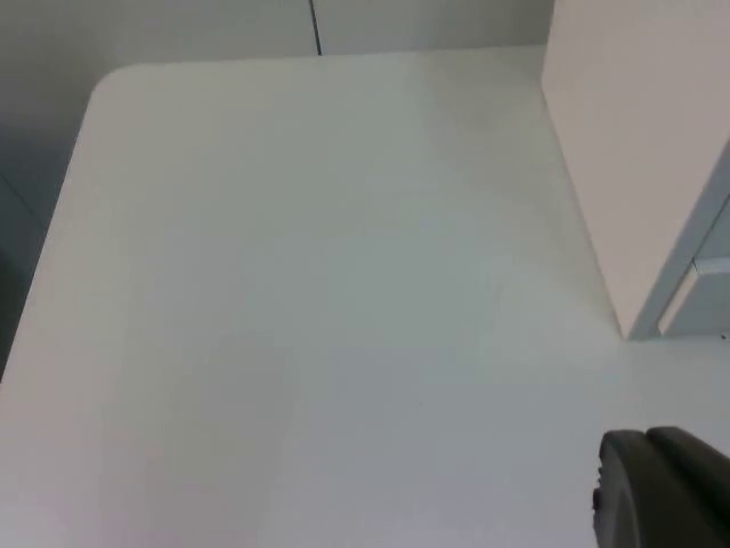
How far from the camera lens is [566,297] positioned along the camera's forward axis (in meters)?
0.514

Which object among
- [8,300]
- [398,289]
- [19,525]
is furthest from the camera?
[8,300]

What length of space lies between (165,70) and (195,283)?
25.6 cm

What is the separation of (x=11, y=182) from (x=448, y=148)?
0.529m

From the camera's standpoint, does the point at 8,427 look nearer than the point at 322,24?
Yes

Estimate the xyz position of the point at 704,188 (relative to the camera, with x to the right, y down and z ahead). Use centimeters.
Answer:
(16.4, -4.8, 34.7)

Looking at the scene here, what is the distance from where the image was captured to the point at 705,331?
0.477 m

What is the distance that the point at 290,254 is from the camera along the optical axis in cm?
55.3

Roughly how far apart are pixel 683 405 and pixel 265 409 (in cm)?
27.9

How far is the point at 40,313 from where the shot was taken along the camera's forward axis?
54.0 centimetres

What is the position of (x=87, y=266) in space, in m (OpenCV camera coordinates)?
(-0.225, -0.016, 0.561)

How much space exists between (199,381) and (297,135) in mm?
244

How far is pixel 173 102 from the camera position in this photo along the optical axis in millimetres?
657

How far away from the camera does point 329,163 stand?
602 mm

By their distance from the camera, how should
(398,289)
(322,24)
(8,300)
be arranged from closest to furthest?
1. (398,289)
2. (322,24)
3. (8,300)

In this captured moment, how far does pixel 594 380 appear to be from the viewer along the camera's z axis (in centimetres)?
47.8

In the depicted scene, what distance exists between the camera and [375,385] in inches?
19.17

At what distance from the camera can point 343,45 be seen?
666 mm

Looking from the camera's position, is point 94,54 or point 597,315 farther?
point 94,54

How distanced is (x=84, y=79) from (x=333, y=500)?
49.7 cm

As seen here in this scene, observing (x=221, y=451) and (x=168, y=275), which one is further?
(x=168, y=275)

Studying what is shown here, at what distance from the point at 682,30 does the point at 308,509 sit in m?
0.343

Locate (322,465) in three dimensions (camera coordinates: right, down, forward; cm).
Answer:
(-3.1, 11.7, 45.9)
